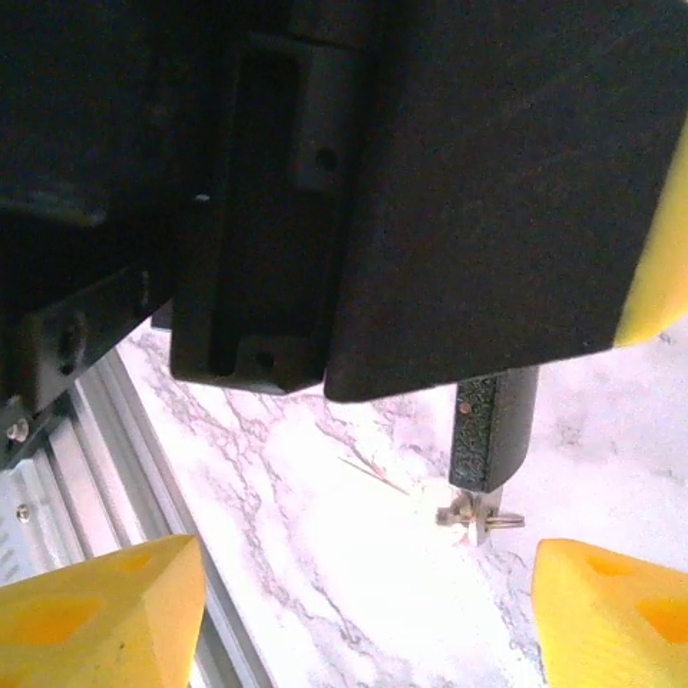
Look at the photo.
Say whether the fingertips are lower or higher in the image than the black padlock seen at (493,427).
lower
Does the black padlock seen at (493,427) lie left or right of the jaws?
right
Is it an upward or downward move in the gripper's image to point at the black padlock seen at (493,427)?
up
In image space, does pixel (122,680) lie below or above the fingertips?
below
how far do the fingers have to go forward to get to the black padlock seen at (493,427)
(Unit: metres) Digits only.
0.012
